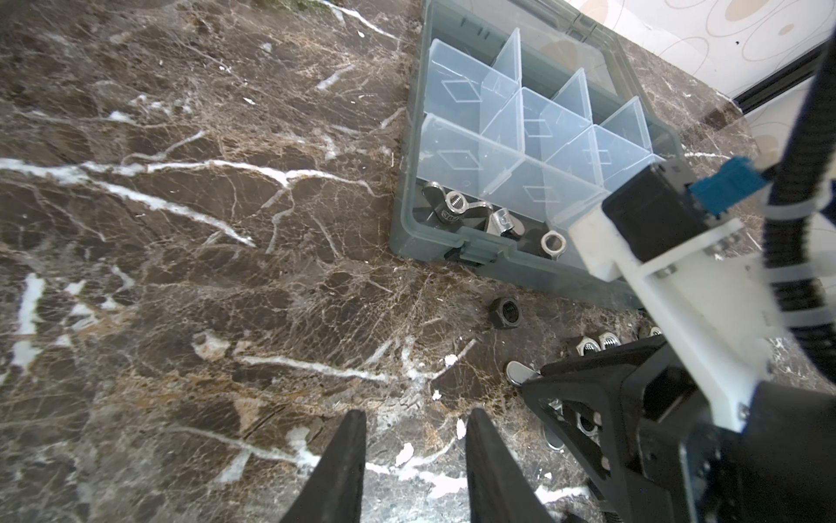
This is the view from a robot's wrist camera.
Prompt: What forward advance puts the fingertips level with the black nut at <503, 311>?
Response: Around 11.8 cm

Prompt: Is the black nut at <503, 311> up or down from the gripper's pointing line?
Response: Down

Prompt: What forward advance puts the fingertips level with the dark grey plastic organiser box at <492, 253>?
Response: Around 10.2 cm

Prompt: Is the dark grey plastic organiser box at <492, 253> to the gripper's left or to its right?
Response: Right

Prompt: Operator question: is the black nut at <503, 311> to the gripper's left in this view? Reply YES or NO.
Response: NO

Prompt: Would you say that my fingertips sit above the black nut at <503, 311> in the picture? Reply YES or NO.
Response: NO

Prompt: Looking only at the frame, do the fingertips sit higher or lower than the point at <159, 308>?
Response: Lower

